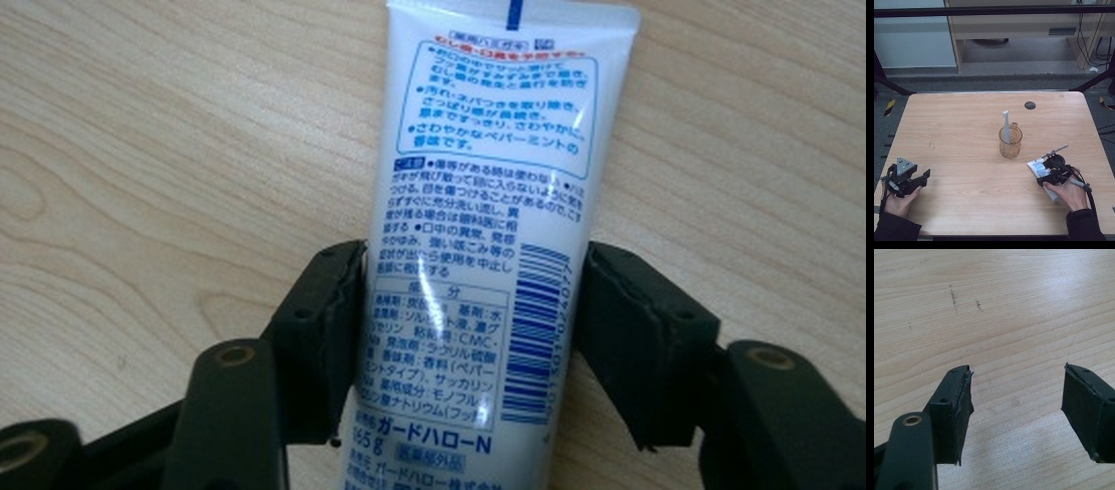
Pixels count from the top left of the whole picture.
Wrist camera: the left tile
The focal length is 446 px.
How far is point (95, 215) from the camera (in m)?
0.120
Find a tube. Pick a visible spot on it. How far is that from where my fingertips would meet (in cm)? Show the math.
Where the fingertips would meet: pixel (467, 270), depth ≈ 11.2 cm
Tube: pixel (480, 246), depth ≈ 8.3 cm
Forward = object depth − fingertip depth = 8.3 − 11.2 = -2.9 cm
Right of the fingertips ≈ 0.0 cm
Down from the fingertips ≈ -0.6 cm
Distance = √(forward² + right² + down²) = √((-2.9)² + 0.0² + (-0.6)²) = 3.0 cm
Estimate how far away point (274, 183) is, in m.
0.117
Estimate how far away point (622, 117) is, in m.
0.112
